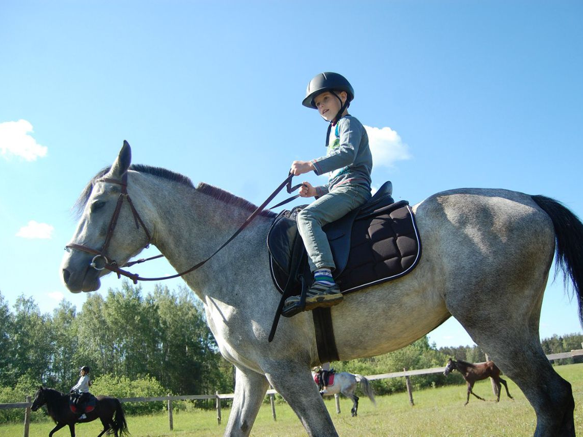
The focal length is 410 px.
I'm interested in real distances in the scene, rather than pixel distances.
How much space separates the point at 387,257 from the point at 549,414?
1.50 meters

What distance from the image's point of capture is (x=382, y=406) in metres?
23.6

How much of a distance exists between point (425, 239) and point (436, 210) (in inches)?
11.0

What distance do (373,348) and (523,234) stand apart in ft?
4.86

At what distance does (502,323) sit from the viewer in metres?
2.90

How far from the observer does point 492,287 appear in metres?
2.95

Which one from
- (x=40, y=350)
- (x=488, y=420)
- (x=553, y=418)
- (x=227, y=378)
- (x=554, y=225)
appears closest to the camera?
(x=553, y=418)

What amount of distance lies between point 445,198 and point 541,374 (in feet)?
4.79

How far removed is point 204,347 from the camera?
5391 cm

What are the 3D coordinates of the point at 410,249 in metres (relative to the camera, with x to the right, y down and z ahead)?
(0.94, 0.24, 3.18)

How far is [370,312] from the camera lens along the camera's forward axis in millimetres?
3238

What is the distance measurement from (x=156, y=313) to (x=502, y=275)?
5265cm

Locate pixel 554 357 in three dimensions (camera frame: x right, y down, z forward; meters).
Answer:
(12.50, 6.60, 19.09)

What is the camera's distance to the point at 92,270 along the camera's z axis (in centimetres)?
367

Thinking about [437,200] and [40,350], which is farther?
[40,350]

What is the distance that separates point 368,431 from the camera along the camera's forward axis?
10770mm

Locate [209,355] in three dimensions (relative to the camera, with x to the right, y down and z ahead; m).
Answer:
(-10.58, 17.88, 53.45)

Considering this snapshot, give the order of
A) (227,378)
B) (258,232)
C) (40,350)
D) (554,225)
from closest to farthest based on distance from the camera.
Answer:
(554,225)
(258,232)
(40,350)
(227,378)

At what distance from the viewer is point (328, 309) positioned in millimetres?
3306

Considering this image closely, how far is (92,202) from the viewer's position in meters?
3.79

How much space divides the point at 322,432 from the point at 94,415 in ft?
47.0

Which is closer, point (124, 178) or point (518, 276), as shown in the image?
point (518, 276)

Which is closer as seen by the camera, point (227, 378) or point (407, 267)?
point (407, 267)
